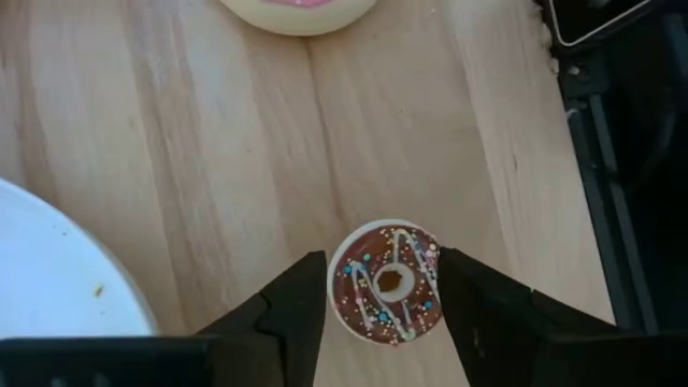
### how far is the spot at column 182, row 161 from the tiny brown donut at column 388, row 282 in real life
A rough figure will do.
0.10 m.

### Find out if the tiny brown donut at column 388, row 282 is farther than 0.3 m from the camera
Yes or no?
No.

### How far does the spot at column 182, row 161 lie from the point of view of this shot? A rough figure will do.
0.14 m.

